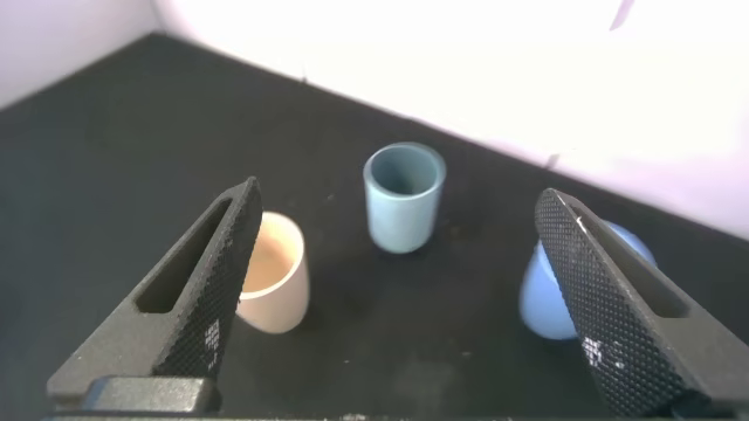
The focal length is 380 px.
What's the light blue cup located at <404, 168>'s width?
About 2.6 in.
For this image, determine the depth of the light blue cup located at <404, 168>.
The light blue cup located at <404, 168> sits about 15.2 in away.
How big is the light blue cup located at <404, 168> along its longest side?
I'd put the light blue cup located at <404, 168> at 4.3 in.
